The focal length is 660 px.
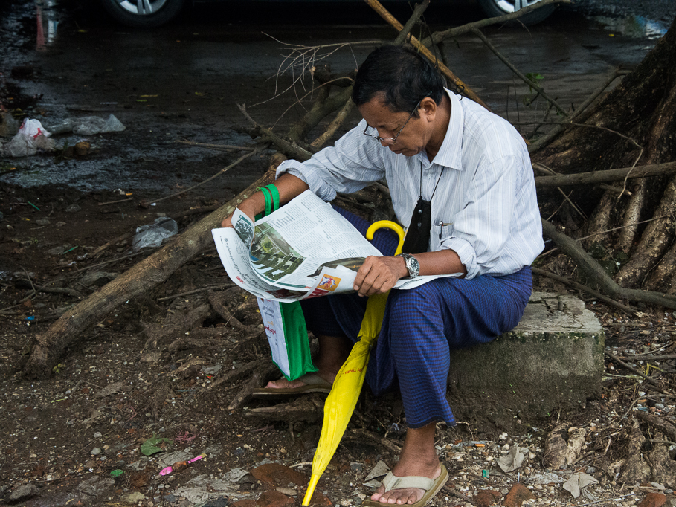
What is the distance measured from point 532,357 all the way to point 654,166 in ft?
3.83

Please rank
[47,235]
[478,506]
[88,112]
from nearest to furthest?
[478,506] → [47,235] → [88,112]

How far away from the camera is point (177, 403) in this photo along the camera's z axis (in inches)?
100

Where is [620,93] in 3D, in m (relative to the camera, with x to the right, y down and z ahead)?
(1.51, -0.86, 3.52)

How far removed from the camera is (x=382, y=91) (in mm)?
1936

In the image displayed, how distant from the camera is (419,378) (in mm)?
1963

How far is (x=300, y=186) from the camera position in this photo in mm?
2453

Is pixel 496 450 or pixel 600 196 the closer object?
pixel 496 450

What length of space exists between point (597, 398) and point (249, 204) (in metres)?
1.43

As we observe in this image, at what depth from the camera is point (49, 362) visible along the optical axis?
2.69 m

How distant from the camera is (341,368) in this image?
219 cm

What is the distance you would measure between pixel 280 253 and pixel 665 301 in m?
1.75

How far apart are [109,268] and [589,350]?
2453 mm

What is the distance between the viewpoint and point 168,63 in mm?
7574

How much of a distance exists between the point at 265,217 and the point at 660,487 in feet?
5.04

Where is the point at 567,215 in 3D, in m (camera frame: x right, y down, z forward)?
(1.23, -0.20, 3.52)

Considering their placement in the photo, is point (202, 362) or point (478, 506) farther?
point (202, 362)

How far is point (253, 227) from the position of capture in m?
2.19

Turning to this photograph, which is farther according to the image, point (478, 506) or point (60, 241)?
point (60, 241)

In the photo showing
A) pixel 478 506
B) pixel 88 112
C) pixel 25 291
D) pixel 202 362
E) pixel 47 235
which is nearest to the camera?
pixel 478 506

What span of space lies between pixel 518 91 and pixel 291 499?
5.09m

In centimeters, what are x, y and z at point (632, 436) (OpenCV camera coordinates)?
(99, 61, 220)

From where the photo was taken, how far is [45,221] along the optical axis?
4.16m
